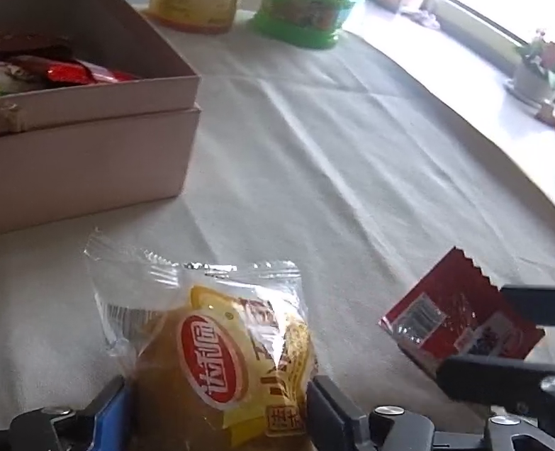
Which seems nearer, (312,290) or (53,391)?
(53,391)

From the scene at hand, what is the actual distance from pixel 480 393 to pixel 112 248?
16.2cm

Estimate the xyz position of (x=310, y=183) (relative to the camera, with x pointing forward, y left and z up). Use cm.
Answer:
(30.7, -1.9, 2.4)

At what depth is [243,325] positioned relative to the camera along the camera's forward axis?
0.138 m

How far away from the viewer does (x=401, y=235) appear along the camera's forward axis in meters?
0.292

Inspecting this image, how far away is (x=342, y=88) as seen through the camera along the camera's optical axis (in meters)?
0.428

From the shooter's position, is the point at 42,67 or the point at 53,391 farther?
the point at 42,67

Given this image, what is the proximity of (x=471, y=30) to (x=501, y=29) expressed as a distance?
193 millimetres

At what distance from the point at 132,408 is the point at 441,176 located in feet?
0.958

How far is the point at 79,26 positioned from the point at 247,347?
28.9 centimetres

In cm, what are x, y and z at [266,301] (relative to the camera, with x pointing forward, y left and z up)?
(14.7, 0.3, -2.1)

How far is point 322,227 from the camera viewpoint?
0.912ft

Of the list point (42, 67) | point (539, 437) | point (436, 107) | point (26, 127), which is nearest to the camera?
point (539, 437)

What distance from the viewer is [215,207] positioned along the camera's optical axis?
267 millimetres

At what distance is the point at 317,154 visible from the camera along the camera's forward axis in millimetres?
334

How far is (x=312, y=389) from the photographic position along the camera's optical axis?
0.433 feet

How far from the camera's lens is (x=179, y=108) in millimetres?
230

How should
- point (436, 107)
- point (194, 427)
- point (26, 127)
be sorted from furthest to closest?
1. point (436, 107)
2. point (26, 127)
3. point (194, 427)

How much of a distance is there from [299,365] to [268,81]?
30.1 centimetres

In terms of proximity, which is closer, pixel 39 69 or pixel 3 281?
pixel 3 281

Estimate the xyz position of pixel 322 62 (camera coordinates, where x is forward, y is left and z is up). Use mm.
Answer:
(462, -42, 147)

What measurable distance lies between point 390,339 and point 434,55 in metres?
2.676

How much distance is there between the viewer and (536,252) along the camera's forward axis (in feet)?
1.063
